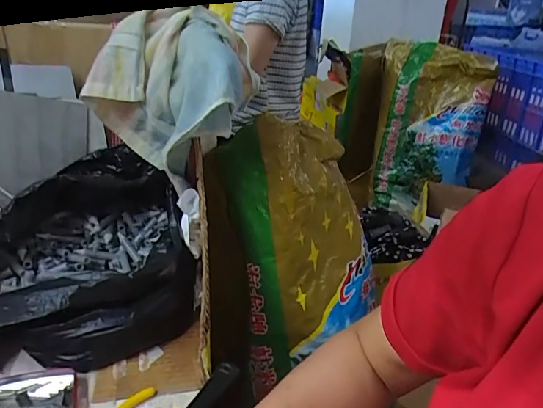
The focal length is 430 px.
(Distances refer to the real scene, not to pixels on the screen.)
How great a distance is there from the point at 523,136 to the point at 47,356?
5.521ft

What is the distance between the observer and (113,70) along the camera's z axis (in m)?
0.502

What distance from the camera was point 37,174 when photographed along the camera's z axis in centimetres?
58.5

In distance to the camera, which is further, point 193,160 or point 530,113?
point 530,113

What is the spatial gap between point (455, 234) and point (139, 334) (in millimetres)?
330

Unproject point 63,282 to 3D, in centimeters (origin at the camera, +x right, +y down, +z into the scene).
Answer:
(-20.2, 7.7, 41.8)

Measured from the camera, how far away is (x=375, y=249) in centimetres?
113.5

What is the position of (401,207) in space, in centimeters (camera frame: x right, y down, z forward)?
(54.8, 1.4, 181.0)

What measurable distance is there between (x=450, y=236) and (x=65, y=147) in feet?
1.605

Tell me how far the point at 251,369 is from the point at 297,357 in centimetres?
7.8

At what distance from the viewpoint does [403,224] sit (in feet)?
3.943

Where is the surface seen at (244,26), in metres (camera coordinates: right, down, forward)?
(-0.066, -0.436, 1.060)

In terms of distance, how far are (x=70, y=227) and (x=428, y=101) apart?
1.547 meters

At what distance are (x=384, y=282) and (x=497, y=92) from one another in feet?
3.516

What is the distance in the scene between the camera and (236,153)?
2.053ft

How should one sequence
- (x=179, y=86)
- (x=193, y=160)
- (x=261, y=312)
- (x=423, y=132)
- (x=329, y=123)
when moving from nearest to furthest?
(x=179, y=86) < (x=193, y=160) < (x=261, y=312) < (x=423, y=132) < (x=329, y=123)

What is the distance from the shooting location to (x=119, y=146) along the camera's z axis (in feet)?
1.901

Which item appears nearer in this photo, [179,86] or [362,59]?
[179,86]

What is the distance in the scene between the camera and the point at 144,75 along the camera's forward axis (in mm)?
535

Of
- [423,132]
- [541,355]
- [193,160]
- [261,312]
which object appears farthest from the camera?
[423,132]

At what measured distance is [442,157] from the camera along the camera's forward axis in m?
1.695

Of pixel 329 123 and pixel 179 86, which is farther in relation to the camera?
pixel 329 123

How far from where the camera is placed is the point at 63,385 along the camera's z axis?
0.412 metres
